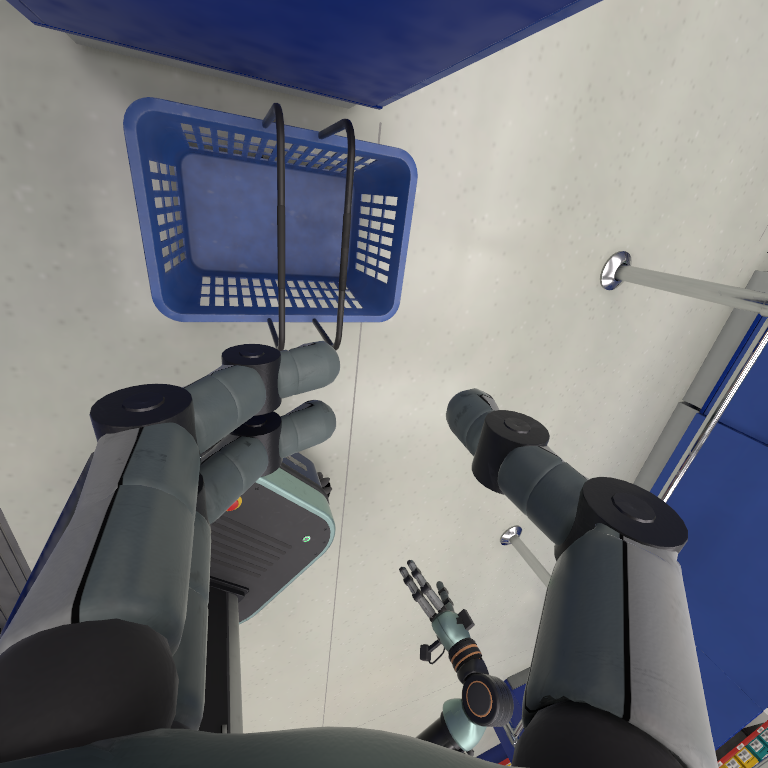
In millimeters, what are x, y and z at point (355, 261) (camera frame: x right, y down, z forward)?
(-67, -290, 843)

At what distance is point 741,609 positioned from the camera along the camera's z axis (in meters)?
1.61

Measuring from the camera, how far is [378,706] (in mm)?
2154

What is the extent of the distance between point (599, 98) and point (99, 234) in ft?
3.98

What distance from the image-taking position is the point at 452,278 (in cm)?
100.3

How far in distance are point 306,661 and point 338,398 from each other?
1.38 metres

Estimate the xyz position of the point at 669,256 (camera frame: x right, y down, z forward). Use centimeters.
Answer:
(103.4, -46.2, 129.2)

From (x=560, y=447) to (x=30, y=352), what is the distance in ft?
5.83

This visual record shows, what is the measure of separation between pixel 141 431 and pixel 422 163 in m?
0.94

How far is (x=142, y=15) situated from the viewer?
40.4cm

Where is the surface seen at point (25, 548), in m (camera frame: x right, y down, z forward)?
(-0.908, 0.416, 0.903)

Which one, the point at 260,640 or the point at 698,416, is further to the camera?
the point at 698,416

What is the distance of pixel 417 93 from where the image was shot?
766mm

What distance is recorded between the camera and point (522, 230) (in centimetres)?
101.6

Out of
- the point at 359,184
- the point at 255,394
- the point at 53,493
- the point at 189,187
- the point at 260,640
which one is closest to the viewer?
the point at 255,394

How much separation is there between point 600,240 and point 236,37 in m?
1.12

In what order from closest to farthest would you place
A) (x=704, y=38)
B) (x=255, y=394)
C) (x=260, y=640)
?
(x=255, y=394) < (x=704, y=38) < (x=260, y=640)

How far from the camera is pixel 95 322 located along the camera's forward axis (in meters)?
0.74

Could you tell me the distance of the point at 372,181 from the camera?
0.73 metres

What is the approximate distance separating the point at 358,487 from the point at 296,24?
1.14 meters

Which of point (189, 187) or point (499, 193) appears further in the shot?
point (499, 193)

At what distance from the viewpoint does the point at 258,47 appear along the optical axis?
45.0 cm
